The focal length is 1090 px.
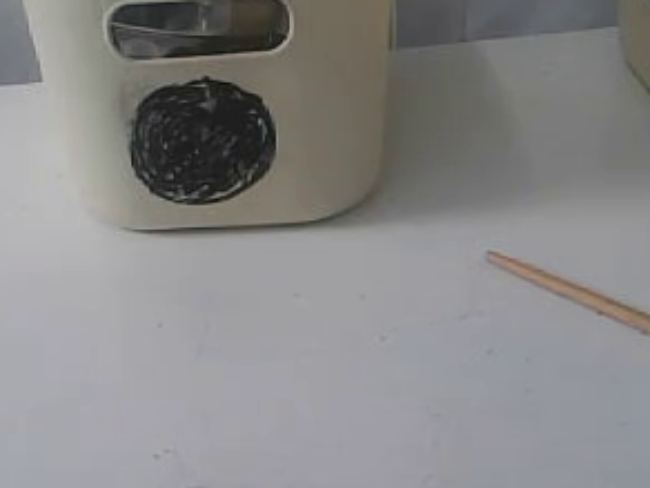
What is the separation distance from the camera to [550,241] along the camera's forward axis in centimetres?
50.8

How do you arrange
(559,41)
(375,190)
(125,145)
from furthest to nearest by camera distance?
(559,41)
(375,190)
(125,145)

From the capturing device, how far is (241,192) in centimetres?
50.9

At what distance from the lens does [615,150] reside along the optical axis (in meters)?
0.585

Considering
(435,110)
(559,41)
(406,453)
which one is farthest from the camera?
(559,41)

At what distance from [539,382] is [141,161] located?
0.666ft

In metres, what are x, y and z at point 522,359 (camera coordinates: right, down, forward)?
(0.075, 0.045, 0.431)

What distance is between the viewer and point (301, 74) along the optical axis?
47.6cm

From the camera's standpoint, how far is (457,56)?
0.710 metres

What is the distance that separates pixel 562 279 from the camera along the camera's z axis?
47.9cm

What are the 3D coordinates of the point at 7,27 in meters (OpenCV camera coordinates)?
(-0.222, -0.151, 0.755)

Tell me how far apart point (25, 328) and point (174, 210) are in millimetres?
94

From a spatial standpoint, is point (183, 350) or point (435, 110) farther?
point (435, 110)

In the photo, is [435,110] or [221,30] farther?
[435,110]

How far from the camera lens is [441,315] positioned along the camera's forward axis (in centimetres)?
46.0

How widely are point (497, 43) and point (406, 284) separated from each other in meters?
0.291

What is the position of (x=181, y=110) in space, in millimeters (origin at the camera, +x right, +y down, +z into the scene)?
(-64, -59, 483)

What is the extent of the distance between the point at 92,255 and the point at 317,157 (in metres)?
0.117

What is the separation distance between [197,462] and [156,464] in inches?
0.56

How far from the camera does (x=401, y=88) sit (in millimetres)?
672

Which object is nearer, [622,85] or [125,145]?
[125,145]

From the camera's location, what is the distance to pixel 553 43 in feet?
2.360

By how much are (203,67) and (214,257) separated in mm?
90
